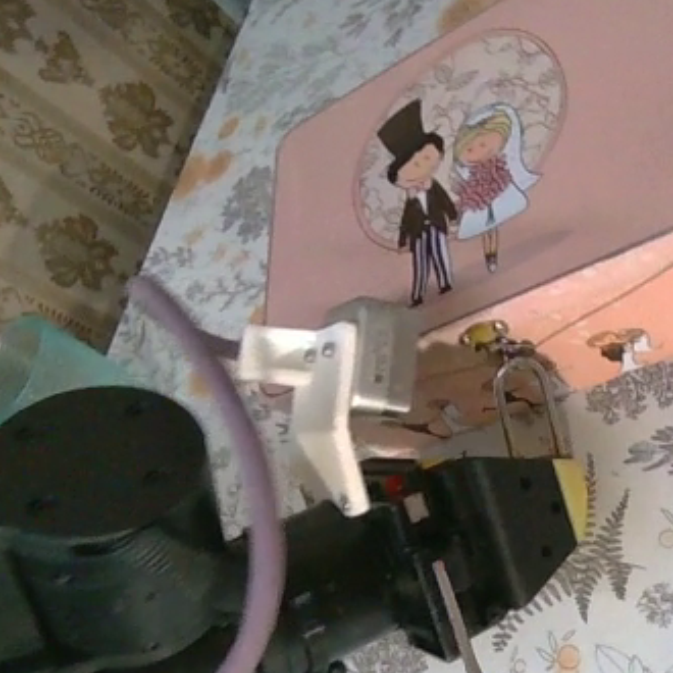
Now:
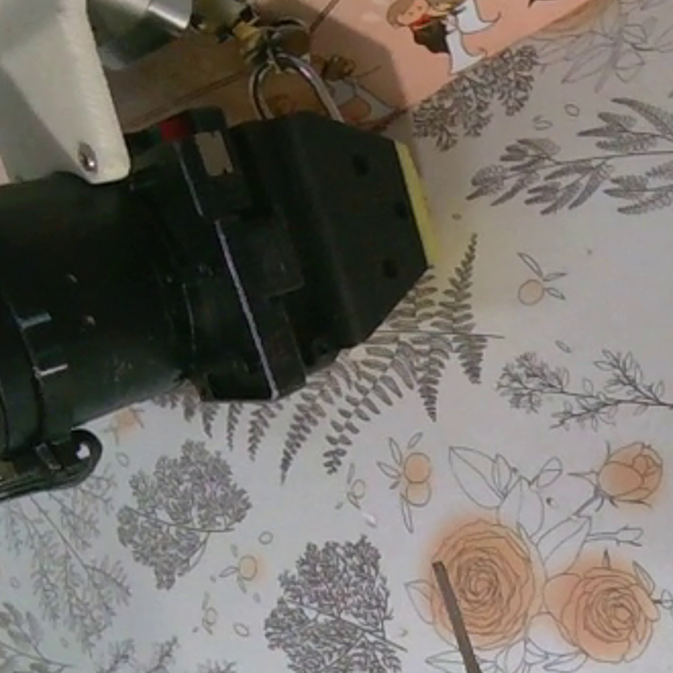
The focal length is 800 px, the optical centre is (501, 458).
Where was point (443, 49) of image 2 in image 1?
[618, 360]
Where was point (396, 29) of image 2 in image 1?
[591, 348]
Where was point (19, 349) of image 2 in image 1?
moved
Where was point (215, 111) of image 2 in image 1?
moved
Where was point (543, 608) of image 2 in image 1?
out of view
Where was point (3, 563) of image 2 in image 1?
out of view
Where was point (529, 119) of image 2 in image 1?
out of view
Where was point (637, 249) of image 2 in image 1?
out of view
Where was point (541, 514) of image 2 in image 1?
out of view
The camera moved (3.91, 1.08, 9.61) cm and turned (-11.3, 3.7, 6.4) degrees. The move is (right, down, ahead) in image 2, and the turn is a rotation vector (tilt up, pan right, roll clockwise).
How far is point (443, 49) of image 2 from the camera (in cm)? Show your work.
Match in image 1: (618, 360)
Lens distortion: small
With the camera's turn undone = (618, 360) rotated by (11.3, -3.7, -6.4) degrees = (549, 185)
Disparity in y = 185 - 49 = 136 px
Pixels from centre = 185 - 458 = -273 px
Depth = (focal length * move down - pixels from centre * move ahead) / disparity = (800 * 1.08 - (-273) * 9.61) / 136 = (864 - (-2623.53)) / 136 = 3487.53 / 136 = 25.6 cm
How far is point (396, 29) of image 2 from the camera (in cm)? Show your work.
Match in image 1: (591, 348)
Lens distortion: small
With the camera's turn undone = (591, 348) rotated by (11.3, -3.7, -6.4) degrees = (520, 175)
Disparity in y = 175 - 29 = 146 px
Pixels from centre = 175 - 458 = -283 px
Depth = (focal length * move down - pixels from centre * move ahead) / disparity = (800 * 1.08 - (-283) * 9.61) / 146 = (864 - (-2719.63)) / 146 = 3583.63 / 146 = 24.5 cm
